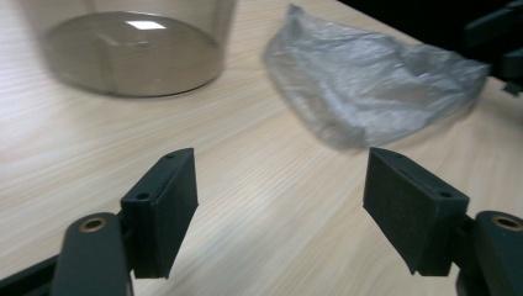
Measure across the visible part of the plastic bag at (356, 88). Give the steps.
True size ≈ 19.4 cm
Edge pixels: (265, 62), (447, 115)
Size in pixels = √((447 - 265)² + (115 - 62)²) = 190 px
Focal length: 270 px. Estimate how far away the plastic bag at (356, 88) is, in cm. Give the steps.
Depth = focal length · true size / size in pixels = 270 · 19.4 / 190 = 27.6 cm
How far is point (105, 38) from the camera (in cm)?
15.5
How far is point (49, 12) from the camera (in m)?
0.149
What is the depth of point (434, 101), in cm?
28.2
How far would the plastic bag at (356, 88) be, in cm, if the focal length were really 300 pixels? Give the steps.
Depth = focal length · true size / size in pixels = 300 · 19.4 / 190 = 30.6 cm
